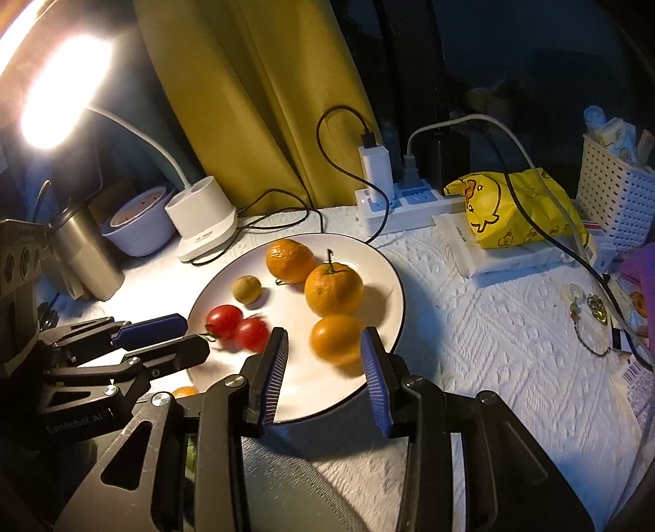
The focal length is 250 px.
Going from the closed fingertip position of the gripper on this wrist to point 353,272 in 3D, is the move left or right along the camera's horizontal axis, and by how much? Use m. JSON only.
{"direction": "right", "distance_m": 0.020}

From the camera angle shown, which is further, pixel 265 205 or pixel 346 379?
pixel 265 205

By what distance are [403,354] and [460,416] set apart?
0.104m

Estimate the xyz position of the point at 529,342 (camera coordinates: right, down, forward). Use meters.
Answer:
(0.151, 0.055, 0.134)

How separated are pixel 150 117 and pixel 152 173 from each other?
17.0 cm

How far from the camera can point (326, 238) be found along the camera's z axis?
0.236 metres

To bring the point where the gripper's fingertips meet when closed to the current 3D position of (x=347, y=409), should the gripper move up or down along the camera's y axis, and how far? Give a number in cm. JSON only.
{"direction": "down", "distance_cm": 5.3}

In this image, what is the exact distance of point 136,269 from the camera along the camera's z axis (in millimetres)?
340

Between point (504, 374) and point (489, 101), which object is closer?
point (504, 374)

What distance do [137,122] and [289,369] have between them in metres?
0.354

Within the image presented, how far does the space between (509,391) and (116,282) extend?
1.635ft

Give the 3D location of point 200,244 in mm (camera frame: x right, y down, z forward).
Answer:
(-168, -32, 313)

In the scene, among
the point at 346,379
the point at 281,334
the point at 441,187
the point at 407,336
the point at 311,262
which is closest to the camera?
the point at 281,334

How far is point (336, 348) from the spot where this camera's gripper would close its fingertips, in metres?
0.021

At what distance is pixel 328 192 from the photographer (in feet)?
1.081

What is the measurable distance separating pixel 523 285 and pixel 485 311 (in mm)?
51

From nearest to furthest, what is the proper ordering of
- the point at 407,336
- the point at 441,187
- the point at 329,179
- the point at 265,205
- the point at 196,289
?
the point at 407,336, the point at 441,187, the point at 196,289, the point at 329,179, the point at 265,205

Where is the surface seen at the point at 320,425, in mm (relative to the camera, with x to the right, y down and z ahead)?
(-3, 99, 138)

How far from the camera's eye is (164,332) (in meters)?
0.152

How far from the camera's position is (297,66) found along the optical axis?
0.203 metres

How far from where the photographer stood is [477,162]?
22.9 centimetres

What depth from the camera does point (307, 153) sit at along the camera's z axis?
28.9cm

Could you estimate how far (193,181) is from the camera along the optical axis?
33.5 cm

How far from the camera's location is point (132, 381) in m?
0.087

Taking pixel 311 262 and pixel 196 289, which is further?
pixel 196 289

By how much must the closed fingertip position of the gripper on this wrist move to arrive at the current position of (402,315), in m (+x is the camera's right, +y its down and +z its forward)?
(0.048, -0.007, 0.023)

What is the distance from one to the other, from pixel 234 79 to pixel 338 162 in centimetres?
16.0
